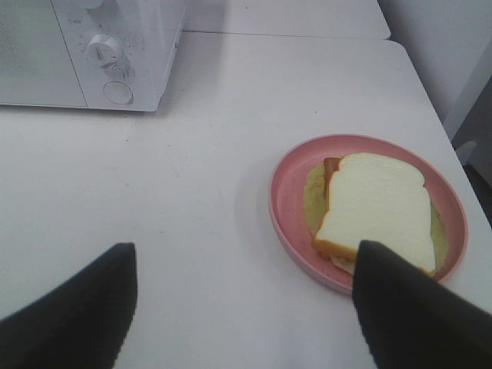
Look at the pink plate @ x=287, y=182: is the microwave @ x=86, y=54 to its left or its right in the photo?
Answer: left
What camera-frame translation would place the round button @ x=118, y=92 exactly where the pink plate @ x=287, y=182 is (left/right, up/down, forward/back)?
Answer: right by 213 mm, down by 115 mm, back by 48 mm
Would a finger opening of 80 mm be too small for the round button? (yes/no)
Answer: no
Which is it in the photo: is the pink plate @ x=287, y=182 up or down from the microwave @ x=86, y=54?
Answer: down
